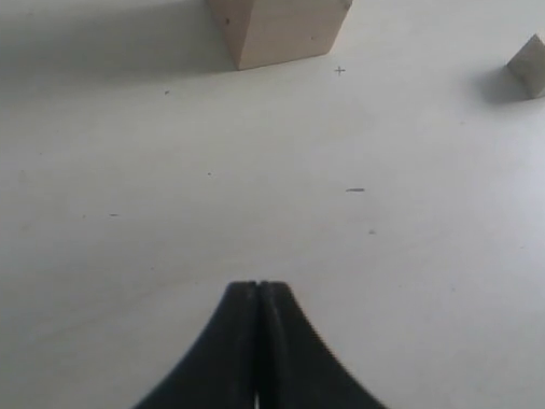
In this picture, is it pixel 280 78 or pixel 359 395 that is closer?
pixel 359 395

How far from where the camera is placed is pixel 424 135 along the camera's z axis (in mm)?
402

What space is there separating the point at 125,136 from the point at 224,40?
0.112 m

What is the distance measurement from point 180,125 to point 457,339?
22.6cm

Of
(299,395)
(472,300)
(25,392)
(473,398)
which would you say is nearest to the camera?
(299,395)

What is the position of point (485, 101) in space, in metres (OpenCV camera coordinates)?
(0.170, -0.082, 0.428)

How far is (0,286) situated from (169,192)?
0.110 meters

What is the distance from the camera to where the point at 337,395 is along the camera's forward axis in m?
0.075

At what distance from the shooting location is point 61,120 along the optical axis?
0.347 metres

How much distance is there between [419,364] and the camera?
1.069 feet

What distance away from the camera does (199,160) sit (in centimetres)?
35.4

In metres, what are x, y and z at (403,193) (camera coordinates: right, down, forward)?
(0.092, -0.008, 0.376)

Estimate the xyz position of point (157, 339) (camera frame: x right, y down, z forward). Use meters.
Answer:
(-0.065, 0.076, 0.301)

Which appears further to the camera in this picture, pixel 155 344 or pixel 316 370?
pixel 155 344

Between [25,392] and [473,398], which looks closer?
[25,392]

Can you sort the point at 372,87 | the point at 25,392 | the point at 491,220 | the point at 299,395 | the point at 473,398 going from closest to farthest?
the point at 299,395, the point at 25,392, the point at 473,398, the point at 491,220, the point at 372,87

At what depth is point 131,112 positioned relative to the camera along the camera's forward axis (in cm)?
36.0

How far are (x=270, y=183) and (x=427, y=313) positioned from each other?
12.9 centimetres

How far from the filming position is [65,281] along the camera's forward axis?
0.997 ft

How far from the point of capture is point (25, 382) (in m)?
0.279

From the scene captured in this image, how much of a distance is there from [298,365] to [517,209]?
35.1cm

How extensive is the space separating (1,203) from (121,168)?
0.238ft

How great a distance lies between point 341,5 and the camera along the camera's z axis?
1.213 ft
